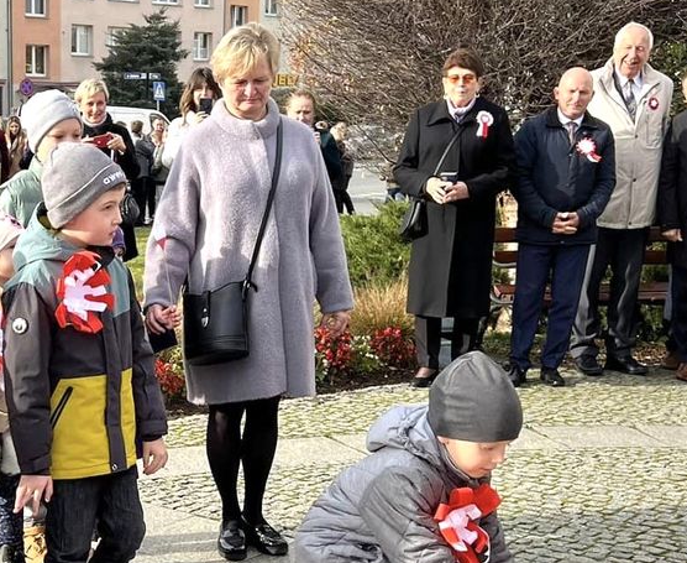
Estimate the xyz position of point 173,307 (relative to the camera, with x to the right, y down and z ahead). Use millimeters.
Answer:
(-684, 106, 5386)

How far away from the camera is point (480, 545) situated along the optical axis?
347cm

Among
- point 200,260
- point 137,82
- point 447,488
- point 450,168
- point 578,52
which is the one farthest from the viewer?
point 137,82

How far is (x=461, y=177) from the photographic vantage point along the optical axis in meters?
8.81

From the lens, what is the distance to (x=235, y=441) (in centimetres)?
536

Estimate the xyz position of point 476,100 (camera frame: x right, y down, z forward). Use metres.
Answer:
(0.86, -1.16, 8.77)

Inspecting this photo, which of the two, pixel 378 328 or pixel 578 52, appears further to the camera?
pixel 578 52

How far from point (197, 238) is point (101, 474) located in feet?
5.35

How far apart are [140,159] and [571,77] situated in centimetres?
1190

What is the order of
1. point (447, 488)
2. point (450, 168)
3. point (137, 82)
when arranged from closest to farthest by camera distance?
1. point (447, 488)
2. point (450, 168)
3. point (137, 82)

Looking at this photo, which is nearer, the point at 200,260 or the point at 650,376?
the point at 200,260

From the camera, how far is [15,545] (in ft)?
16.4

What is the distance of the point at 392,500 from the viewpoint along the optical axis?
3.48 meters

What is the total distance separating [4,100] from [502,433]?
63153mm

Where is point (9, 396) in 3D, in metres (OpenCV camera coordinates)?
(-0.98, 0.34, 3.92)

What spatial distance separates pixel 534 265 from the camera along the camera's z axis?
900cm

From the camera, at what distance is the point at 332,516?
3751 mm

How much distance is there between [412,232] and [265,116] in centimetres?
370

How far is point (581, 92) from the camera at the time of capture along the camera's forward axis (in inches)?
350

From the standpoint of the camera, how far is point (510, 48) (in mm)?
14568

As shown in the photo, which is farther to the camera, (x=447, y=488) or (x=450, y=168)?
(x=450, y=168)

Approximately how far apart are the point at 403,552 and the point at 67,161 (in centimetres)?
156

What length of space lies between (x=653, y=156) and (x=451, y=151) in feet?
5.07
